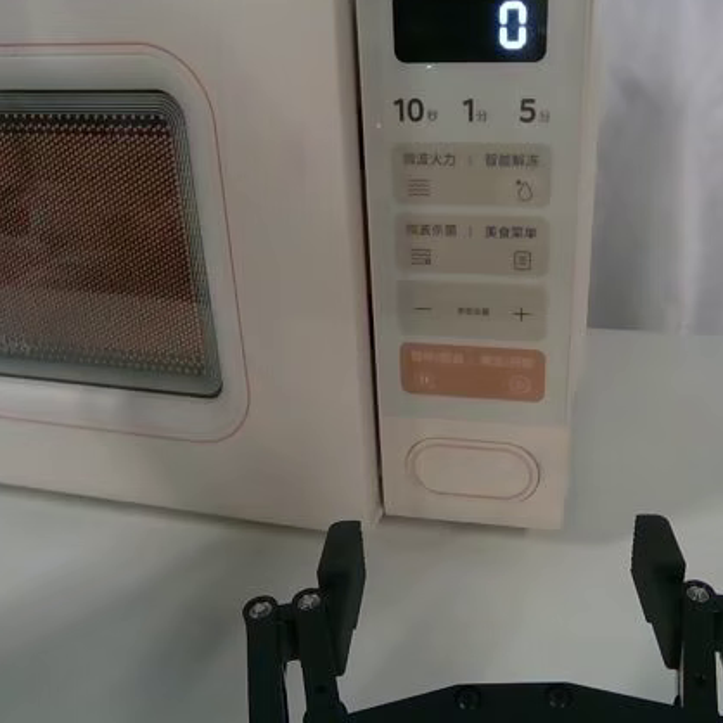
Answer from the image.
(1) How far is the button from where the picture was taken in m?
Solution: 0.291 m
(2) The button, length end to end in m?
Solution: 0.058 m
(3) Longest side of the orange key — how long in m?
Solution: 0.059 m
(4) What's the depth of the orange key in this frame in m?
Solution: 0.275 m
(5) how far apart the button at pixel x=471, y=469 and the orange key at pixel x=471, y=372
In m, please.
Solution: 0.046 m
